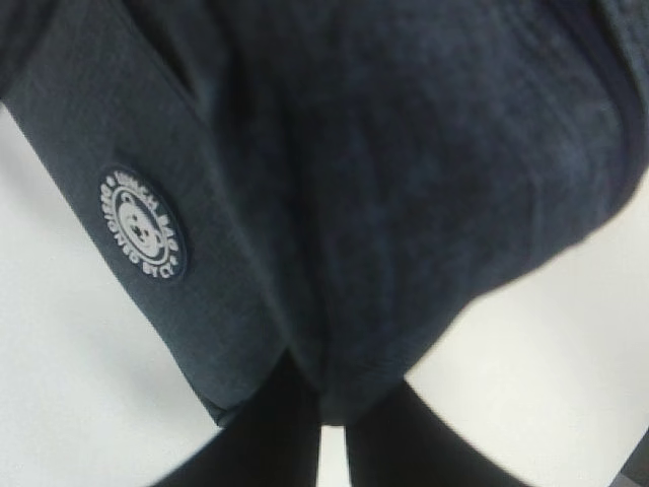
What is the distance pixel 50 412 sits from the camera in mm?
225

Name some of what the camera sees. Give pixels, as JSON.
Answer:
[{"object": "round white badge", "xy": [143, 226]}]

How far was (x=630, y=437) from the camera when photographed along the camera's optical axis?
0.286 meters

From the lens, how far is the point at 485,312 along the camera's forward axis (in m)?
0.280

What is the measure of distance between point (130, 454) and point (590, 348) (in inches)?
9.94

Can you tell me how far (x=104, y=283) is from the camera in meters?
0.240

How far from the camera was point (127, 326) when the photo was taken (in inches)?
9.40

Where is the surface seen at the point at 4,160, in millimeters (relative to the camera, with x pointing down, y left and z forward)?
(-32, 152, 240)

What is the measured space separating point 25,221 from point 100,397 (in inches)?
3.52

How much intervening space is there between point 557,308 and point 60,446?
0.869ft

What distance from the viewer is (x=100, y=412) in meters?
0.229

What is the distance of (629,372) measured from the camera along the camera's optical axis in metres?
0.295

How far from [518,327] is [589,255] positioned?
6.6 centimetres

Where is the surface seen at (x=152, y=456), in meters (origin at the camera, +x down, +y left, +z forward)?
(0.105, 0.079, 0.231)

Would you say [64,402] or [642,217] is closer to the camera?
[64,402]

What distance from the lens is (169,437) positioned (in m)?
0.234
